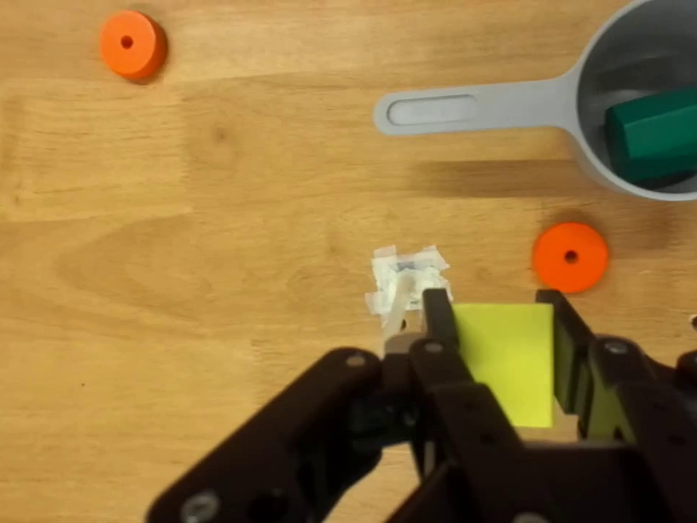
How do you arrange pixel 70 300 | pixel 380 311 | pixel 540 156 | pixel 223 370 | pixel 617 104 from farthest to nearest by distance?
pixel 70 300 → pixel 223 370 → pixel 380 311 → pixel 540 156 → pixel 617 104

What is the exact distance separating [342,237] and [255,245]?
0.052 m

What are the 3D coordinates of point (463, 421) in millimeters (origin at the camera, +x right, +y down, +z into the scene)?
(20, 28, 91)

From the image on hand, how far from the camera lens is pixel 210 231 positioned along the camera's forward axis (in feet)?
1.068

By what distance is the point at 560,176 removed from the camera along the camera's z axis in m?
0.275

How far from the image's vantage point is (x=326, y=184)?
30.6 cm

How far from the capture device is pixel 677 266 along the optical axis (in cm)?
26.4

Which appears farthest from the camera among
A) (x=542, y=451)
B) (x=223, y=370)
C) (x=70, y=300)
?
(x=70, y=300)

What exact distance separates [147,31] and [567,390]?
29.7 cm

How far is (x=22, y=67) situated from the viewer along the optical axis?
1.140ft

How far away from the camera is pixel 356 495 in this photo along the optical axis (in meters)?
0.315

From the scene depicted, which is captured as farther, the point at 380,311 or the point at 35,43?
the point at 35,43

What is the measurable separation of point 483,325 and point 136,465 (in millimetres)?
287

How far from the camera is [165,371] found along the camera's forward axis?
0.340 metres

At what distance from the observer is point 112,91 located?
0.334 m

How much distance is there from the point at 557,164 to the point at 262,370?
20.6cm

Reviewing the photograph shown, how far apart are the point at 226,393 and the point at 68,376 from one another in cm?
10.7

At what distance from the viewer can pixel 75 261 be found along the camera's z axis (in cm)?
34.9

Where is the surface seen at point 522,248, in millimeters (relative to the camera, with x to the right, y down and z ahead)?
(94, -7, 282)

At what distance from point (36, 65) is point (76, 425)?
0.742ft

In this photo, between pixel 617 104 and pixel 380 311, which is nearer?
pixel 617 104

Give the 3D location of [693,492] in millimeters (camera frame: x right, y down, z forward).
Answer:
(48, 32, 70)

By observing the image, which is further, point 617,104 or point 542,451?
point 617,104
